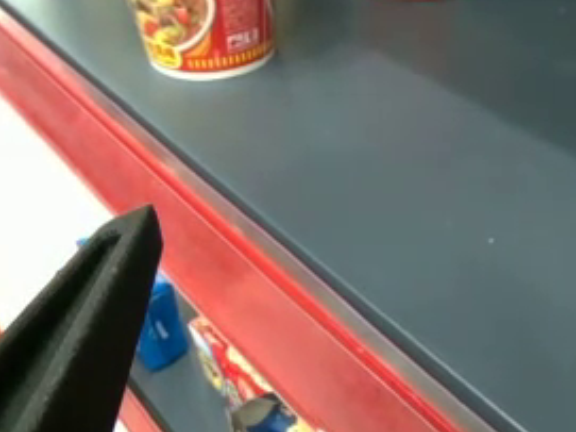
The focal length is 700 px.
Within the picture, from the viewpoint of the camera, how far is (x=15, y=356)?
0.093 metres

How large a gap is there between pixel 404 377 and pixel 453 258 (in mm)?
57

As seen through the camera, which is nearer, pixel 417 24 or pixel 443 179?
pixel 443 179

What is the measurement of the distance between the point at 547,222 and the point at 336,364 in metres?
0.103

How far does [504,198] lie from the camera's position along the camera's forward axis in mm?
285

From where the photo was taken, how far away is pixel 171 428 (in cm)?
68.9

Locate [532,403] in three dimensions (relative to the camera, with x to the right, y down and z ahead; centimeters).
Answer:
(7.8, 6.0, 21.2)

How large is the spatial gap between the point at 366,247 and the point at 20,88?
265mm

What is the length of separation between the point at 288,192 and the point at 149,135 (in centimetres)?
8.8

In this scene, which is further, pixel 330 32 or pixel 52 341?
pixel 330 32

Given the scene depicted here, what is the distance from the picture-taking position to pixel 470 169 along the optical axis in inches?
11.87

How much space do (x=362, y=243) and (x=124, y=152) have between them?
0.139 m

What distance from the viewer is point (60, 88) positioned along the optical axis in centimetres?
39.3

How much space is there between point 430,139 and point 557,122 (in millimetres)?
63

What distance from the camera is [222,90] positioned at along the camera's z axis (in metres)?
0.365

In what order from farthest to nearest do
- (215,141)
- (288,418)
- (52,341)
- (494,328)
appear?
(288,418)
(215,141)
(494,328)
(52,341)

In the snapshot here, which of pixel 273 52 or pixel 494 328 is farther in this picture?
pixel 273 52

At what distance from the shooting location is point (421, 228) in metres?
0.276

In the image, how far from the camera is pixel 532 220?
0.896 ft

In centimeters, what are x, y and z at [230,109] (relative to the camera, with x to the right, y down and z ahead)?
(-2.6, -5.2, 35.1)

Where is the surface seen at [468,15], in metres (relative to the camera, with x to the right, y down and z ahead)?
(0.109, -0.120, 0.412)

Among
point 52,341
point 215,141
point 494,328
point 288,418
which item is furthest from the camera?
point 288,418

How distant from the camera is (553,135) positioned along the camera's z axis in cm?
31.5
